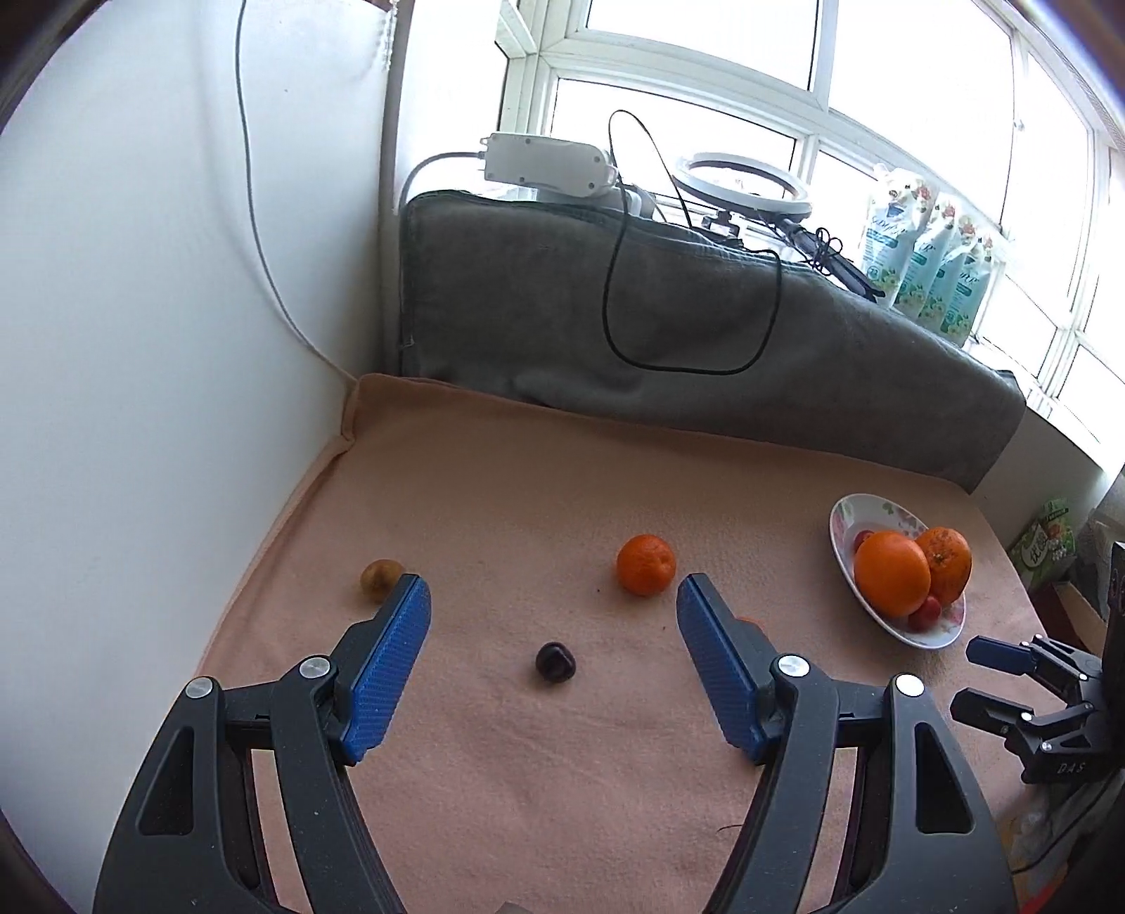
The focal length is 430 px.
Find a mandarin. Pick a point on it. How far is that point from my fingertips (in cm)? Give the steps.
Where the fingertips would meet: pixel (553, 580), depth ≈ 13.1 cm
Mandarin: pixel (646, 564), depth ≈ 27.0 cm
Ahead = object depth - fingertip depth = 27.0 - 13.1 = 13.9 cm
Right of the fingertips ≈ 6.0 cm
Down from the fingertips ≈ 2.8 cm
Straight-line distance = sqrt(ahead^2 + right^2 + down^2) = sqrt(13.9^2 + 6.0^2 + 2.8^2) = 15.4 cm
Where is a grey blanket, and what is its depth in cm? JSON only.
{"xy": [702, 338], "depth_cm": 35.8}
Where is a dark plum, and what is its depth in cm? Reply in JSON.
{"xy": [556, 661], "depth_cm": 22.0}
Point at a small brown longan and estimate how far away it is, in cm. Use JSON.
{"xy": [382, 578], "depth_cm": 24.2}
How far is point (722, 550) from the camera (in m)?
0.321
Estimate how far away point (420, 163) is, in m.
0.322
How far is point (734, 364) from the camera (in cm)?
36.5
